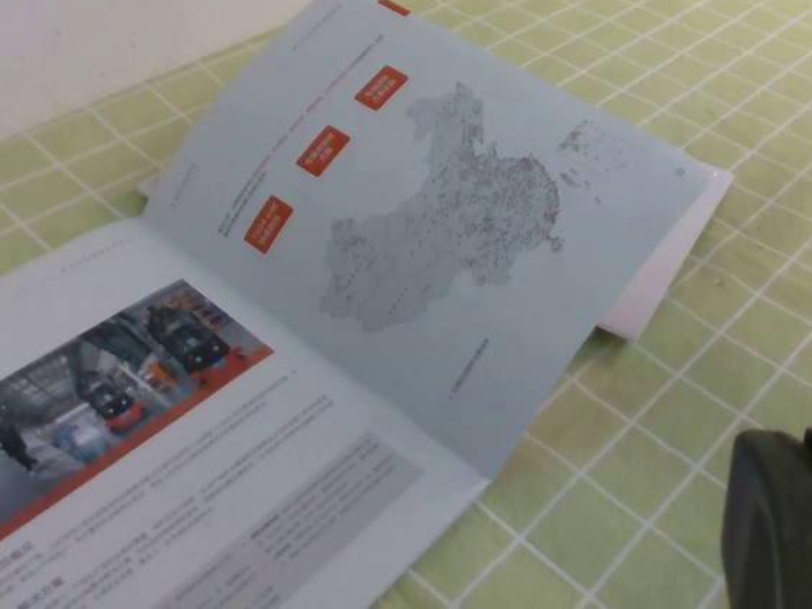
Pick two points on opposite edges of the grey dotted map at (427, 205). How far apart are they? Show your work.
True size ≈ 12.9 cm
Edges: (328, 248), (535, 159)
Size in pixels = sqrt((535 - 328)^2 + (248 - 159)^2) = 225 px
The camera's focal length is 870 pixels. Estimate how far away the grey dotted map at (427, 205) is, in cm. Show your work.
Distance from the camera = focal length * true size / size in pixels = 870 * 12.9 / 225 = 49.9 cm
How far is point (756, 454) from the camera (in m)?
0.104
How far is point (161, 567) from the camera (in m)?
0.382
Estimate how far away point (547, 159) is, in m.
0.487
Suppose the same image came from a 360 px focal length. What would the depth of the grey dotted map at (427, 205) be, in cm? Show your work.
Distance from the camera = focal length * true size / size in pixels = 360 * 12.9 / 225 = 20.6 cm
